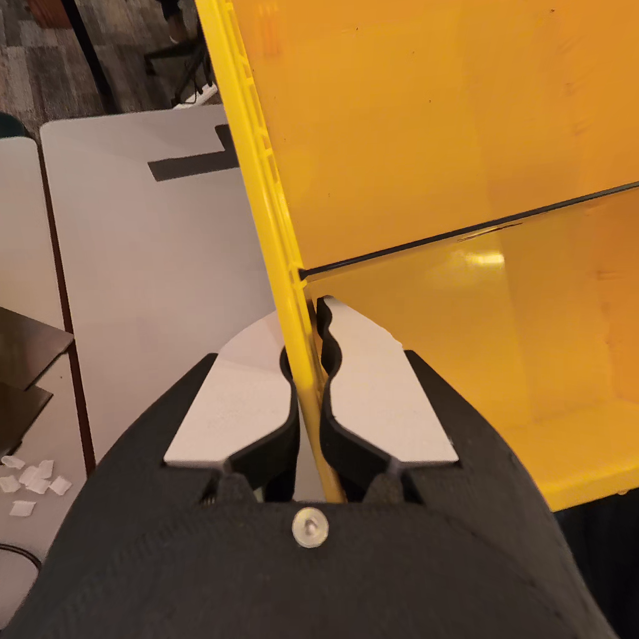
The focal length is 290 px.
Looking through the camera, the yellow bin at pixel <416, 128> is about 171 mm away.
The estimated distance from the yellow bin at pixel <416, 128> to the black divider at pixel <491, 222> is 71 mm.
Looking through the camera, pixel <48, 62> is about 1627 mm away.
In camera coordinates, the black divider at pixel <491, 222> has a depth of 151 mm.
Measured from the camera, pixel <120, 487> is 57 mm away.
